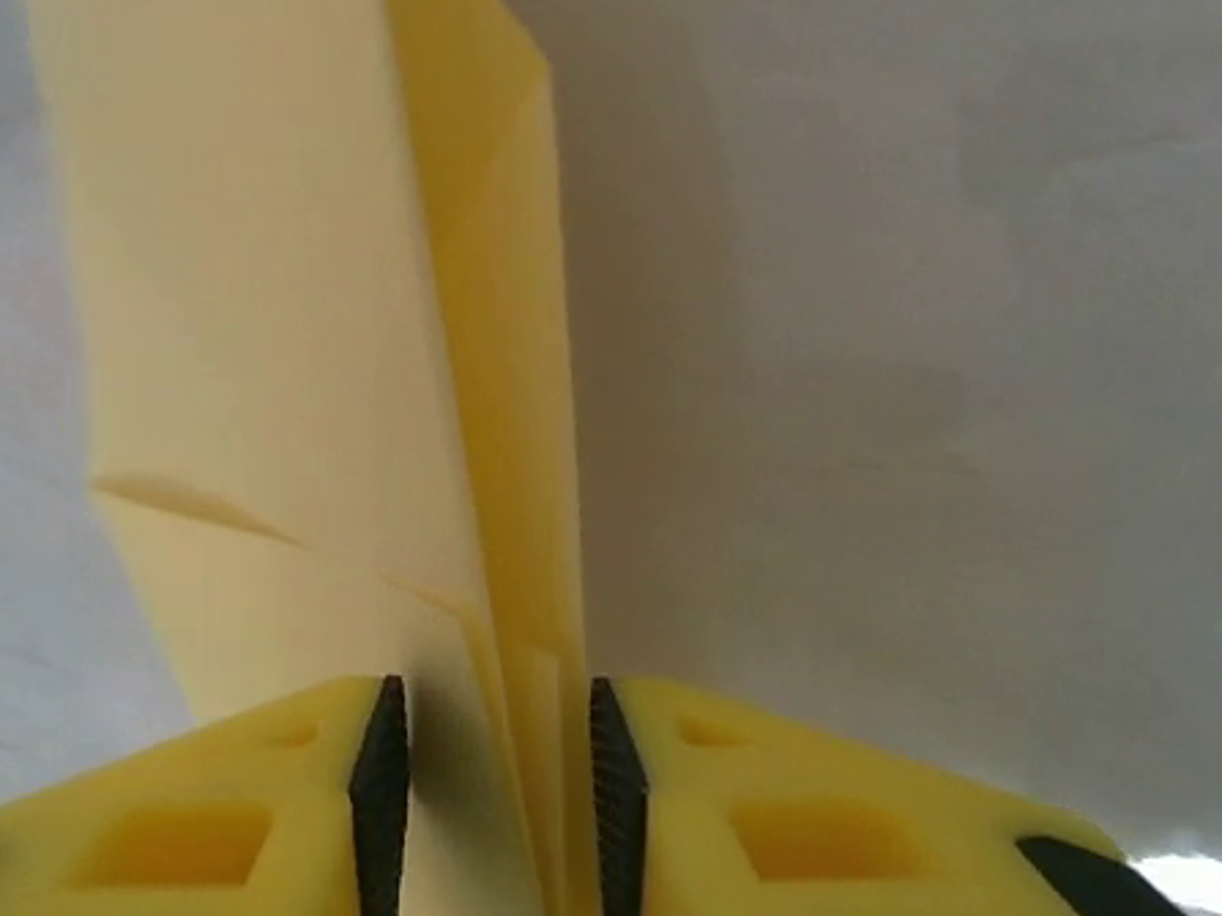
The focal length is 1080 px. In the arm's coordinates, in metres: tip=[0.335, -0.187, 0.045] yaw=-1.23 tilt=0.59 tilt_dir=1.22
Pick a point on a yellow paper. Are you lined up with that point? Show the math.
Yellow paper: pixel (261, 214)
Going straight down, the gripper lands at: (550, 682)
Gap right in the picture ≈ -0.043 m
Gap up in the picture ≈ 0.046 m
Picture right, in the arm's axes = (cos(yaw), sin(yaw)) = (cos(-1.23), sin(-1.23)) = (0.334, -0.942)
Picture up, in the arm's axes = (-sin(yaw), cos(yaw)) = (0.942, 0.334)
Move = gap right * picture right + gap up * picture up = -0.043 * (0.334, -0.942) + 0.046 * (0.942, 0.334) = (0.029, 0.056) m
Goal = tip + move = (0.335, -0.187) + (0.029, 0.056) = (0.364, -0.131) m
Length of the move = sqrt(0.029^2 + 0.056^2) = 0.063 m
Lined up (within 0.02 m)? 0.063 >= 0.02, so no
